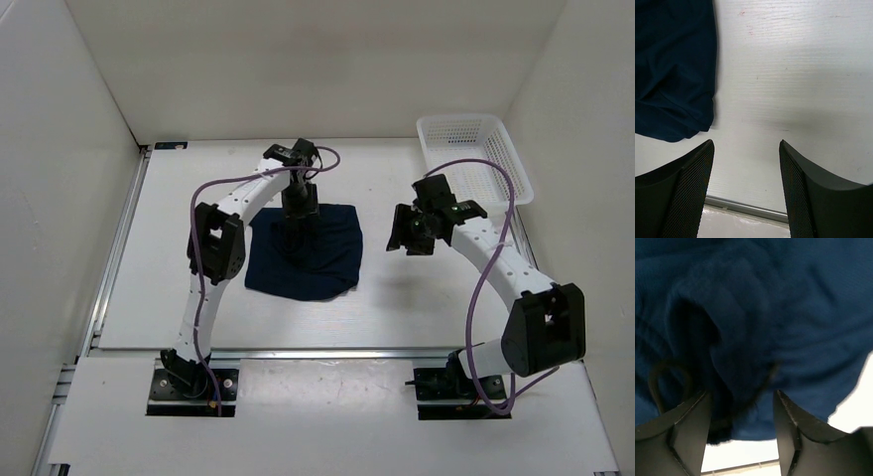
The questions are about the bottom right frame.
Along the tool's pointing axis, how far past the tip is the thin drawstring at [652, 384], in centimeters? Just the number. 1.0
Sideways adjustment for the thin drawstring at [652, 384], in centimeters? 6.7 left
